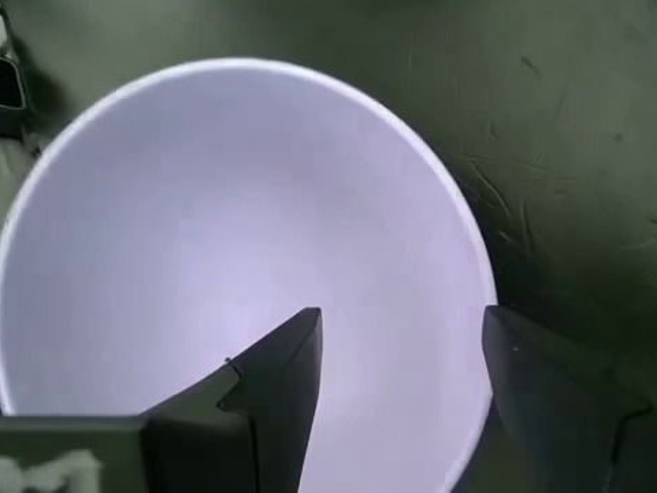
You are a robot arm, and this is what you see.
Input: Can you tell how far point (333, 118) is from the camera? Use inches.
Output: 5.5 inches.
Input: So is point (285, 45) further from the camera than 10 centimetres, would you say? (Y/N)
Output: Y.
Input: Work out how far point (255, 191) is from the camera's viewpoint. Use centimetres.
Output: 17.9 centimetres.
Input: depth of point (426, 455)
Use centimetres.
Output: 12.8 centimetres.
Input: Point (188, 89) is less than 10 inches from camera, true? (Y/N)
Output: Y.
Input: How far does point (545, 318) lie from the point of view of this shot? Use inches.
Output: 6.1 inches.
